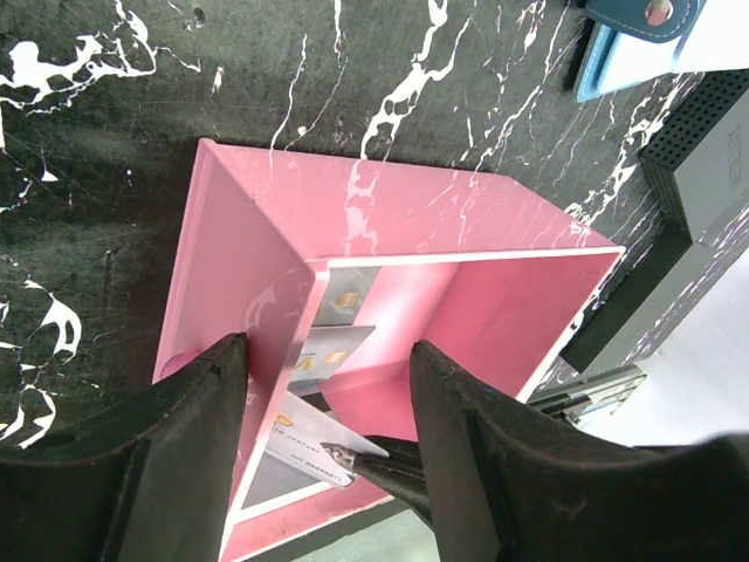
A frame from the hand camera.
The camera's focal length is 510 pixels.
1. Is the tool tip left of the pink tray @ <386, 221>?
Yes
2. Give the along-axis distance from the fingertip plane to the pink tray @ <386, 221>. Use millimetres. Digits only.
31
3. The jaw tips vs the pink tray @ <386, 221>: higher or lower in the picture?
Lower
